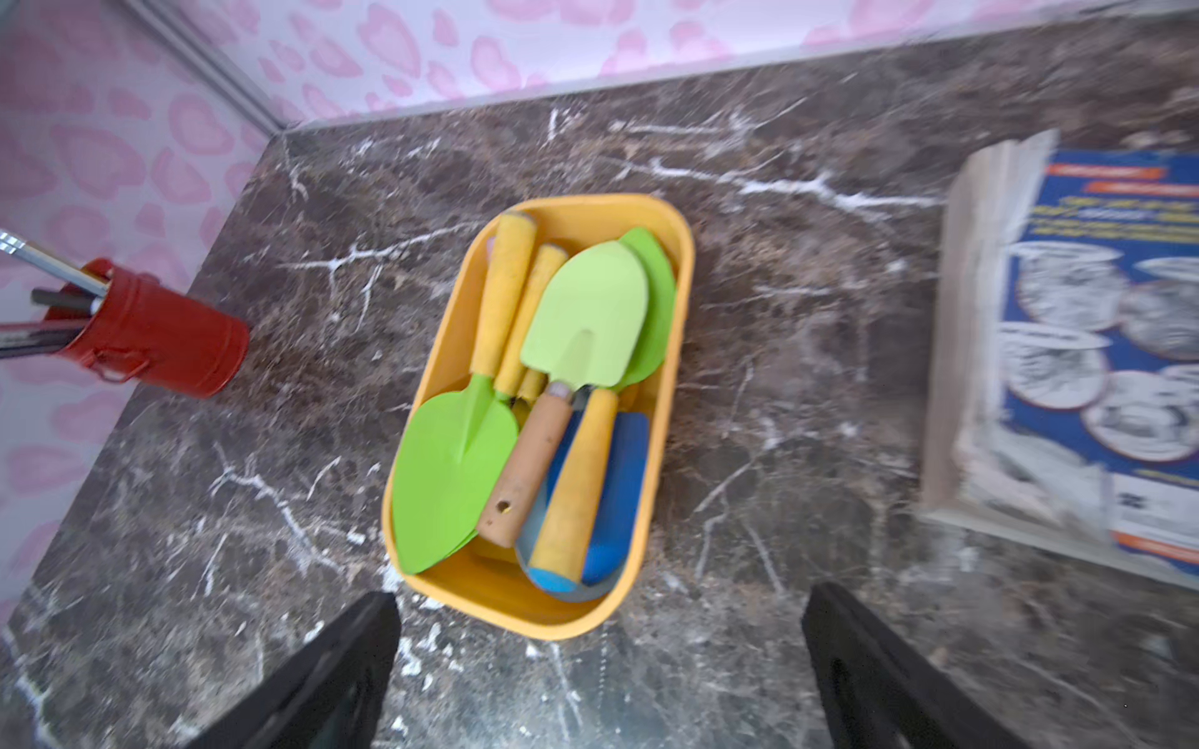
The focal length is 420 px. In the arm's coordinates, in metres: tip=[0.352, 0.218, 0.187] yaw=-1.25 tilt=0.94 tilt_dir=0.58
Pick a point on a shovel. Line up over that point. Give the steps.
Shovel: pixel (589, 318)
Where the gripper would land: (693, 597)
Offset right in the picture ≈ -0.046 m
Offset up in the picture ≈ 0.152 m
Picture right, in the arm's axes = (cos(yaw), sin(yaw)) = (cos(-1.25), sin(-1.25)) = (0.315, -0.949)
Picture up, in the arm's axes = (-sin(yaw), cos(yaw)) = (0.949, 0.315)
Move = offset right * picture right + offset up * picture up = -0.046 * (0.315, -0.949) + 0.152 * (0.949, 0.315) = (0.130, 0.092) m
New position = tip + move = (0.352, 0.218) + (0.130, 0.092) = (0.482, 0.310) m
Distance to move = sqrt(0.130^2 + 0.092^2) = 0.159 m
Lined up before the move (within 0.02 m)? 0.159 >= 0.02, so no
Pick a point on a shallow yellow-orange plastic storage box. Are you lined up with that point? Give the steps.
Shallow yellow-orange plastic storage box: pixel (481, 583)
Where the gripper would land: (693, 597)
Offset right in the picture ≈ -0.117 m
Offset up in the picture ≈ 0.006 m
Picture right, in the arm's axes = (cos(yaw), sin(yaw)) = (cos(-1.25), sin(-1.25)) = (0.315, -0.949)
Picture up, in the arm's axes = (-sin(yaw), cos(yaw)) = (0.949, 0.315)
Move = offset right * picture right + offset up * picture up = -0.117 * (0.315, -0.949) + 0.006 * (0.949, 0.315) = (-0.031, 0.113) m
New position = tip + move = (0.352, 0.218) + (-0.031, 0.113) = (0.321, 0.331) m
Distance to move = sqrt((-0.031)^2 + 0.113^2) = 0.117 m
Lined up (within 0.02 m)? 0.117 >= 0.02, so no
